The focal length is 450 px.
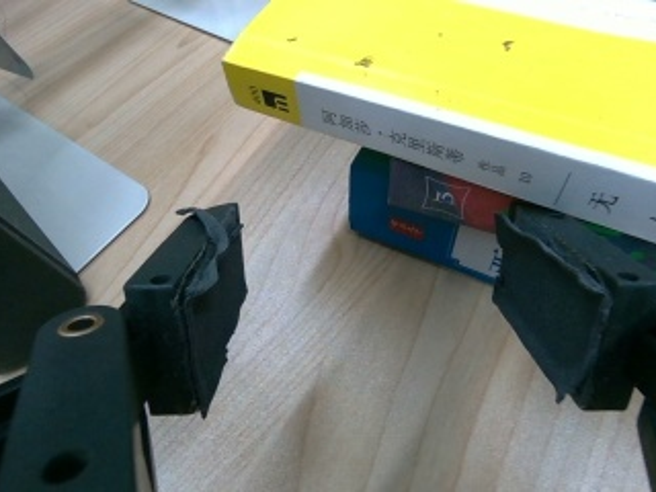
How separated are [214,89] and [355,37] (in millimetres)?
117

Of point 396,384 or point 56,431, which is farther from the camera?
point 396,384

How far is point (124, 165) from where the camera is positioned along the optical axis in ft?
0.60

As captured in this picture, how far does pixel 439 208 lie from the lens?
112 mm

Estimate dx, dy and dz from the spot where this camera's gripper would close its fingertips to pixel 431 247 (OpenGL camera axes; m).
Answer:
(0.017, 0.006, -0.021)

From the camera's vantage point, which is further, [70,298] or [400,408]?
[70,298]

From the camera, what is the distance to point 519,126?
0.09 meters

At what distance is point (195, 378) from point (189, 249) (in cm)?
2.2

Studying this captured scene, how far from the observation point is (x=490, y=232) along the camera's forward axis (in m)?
0.11

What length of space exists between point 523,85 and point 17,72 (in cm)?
20.2

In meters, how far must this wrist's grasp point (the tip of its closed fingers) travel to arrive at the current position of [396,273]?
0.03

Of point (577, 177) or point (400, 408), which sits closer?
point (577, 177)

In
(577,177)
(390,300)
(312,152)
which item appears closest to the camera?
(577,177)

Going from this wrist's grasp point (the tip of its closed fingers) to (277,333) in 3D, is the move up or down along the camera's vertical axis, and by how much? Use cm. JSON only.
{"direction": "down", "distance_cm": 2.0}

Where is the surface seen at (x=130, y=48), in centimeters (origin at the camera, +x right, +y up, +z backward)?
(-10.1, 10.2, -23.0)

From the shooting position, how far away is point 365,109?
9.5cm

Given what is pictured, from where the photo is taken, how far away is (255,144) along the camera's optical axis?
181 mm

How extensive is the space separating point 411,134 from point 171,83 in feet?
0.51

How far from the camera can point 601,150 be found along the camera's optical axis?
0.08 metres

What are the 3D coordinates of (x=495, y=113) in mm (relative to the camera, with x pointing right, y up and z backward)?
(34, 27, -88)

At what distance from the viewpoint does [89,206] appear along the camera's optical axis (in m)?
0.17

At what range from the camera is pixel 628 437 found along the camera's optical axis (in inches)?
4.27

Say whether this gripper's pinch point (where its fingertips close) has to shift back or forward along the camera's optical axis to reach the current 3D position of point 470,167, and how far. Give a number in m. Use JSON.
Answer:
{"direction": "back", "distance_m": 0.018}

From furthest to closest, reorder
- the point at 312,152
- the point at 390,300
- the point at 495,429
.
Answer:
the point at 312,152
the point at 390,300
the point at 495,429

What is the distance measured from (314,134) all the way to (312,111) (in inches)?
3.07

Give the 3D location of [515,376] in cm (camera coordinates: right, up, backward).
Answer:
(5.2, -3.6, -12.0)

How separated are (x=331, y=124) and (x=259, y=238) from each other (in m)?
0.06
